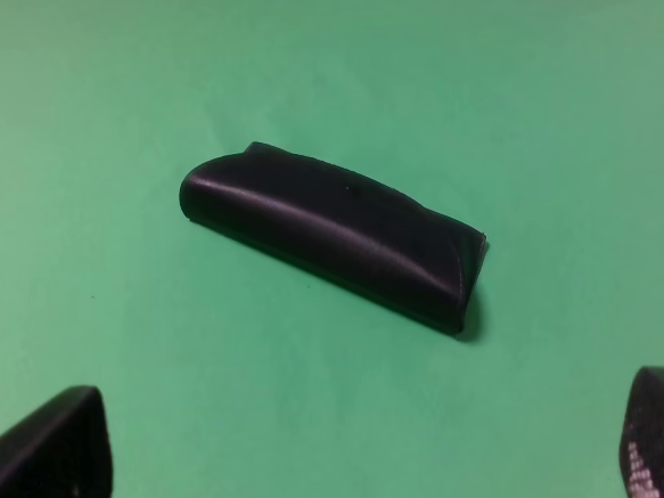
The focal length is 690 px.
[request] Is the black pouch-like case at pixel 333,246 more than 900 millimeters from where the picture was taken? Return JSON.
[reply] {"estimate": false}
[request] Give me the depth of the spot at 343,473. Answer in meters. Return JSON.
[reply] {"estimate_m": 0.322}
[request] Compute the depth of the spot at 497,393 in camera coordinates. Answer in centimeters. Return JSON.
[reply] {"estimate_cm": 34.7}
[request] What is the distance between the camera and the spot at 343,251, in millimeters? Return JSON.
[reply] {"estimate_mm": 359}
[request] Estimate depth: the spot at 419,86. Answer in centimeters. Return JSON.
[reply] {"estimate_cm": 46.9}
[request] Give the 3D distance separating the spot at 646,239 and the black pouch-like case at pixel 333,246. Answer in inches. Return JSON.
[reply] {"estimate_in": 7.3}
